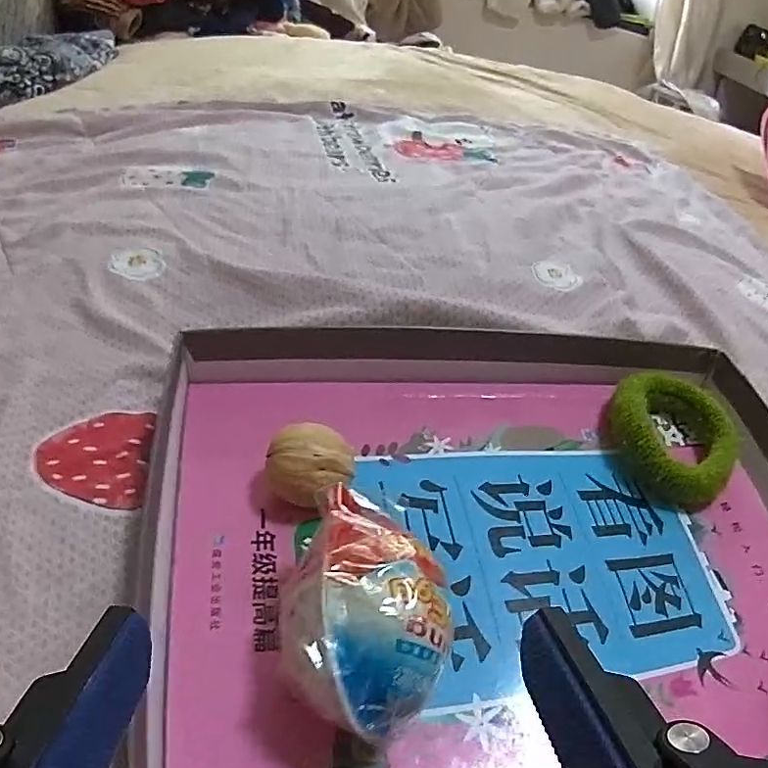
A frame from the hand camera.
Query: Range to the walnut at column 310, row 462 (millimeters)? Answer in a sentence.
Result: The camera is separated from the walnut at column 310, row 462 by 225 mm.
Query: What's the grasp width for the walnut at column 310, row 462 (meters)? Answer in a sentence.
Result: For the walnut at column 310, row 462, the width is 0.033 m.
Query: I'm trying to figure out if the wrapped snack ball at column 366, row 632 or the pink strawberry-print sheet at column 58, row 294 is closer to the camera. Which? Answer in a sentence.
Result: Of the wrapped snack ball at column 366, row 632 and the pink strawberry-print sheet at column 58, row 294, the camera is closer to the wrapped snack ball.
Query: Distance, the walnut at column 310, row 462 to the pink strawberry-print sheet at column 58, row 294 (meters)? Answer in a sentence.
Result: The walnut at column 310, row 462 and the pink strawberry-print sheet at column 58, row 294 are 0.208 m apart.
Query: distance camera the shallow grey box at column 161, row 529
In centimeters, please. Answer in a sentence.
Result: The estimated depth of the shallow grey box at column 161, row 529 from the camera is 20.8 cm.
